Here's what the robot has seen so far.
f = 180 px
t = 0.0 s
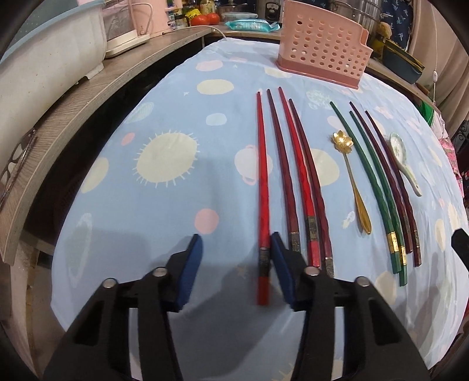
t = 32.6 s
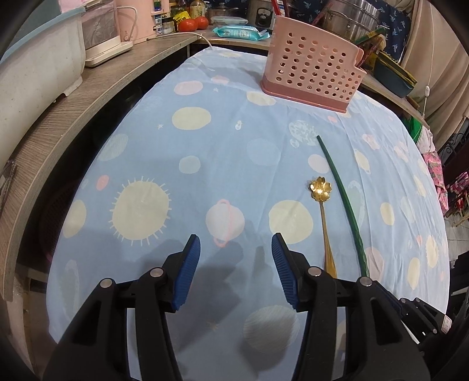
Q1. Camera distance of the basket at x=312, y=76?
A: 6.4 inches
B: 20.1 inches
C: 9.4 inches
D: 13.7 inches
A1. C

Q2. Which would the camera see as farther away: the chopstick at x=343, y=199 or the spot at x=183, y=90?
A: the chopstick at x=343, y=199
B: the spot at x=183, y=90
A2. B

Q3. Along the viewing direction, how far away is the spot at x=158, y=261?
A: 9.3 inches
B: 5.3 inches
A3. B

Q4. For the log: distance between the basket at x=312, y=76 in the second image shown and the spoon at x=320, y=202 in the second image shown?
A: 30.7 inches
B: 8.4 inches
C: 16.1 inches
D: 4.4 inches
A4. B

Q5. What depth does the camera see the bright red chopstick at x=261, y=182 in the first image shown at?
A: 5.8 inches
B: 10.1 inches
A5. A

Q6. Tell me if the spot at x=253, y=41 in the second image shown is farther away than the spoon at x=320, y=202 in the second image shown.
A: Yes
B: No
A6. A

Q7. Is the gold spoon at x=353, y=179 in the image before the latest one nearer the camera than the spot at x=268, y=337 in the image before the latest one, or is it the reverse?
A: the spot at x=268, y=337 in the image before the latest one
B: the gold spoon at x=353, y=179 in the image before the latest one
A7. A

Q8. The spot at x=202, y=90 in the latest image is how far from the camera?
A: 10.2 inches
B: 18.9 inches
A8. A

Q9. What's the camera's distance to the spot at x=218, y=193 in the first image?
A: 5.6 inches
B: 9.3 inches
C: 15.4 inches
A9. A

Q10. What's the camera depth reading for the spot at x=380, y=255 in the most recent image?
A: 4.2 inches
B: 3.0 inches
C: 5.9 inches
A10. C

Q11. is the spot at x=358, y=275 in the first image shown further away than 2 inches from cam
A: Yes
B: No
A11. A

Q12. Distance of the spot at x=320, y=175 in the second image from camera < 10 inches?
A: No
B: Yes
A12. B

